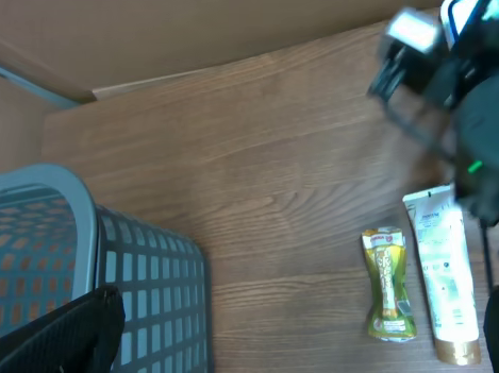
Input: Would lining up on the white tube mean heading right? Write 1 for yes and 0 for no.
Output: 1
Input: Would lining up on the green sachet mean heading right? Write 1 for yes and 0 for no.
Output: 1
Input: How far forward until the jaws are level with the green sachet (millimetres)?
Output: 241 millimeters.
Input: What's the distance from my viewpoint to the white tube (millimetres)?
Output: 411 millimeters.
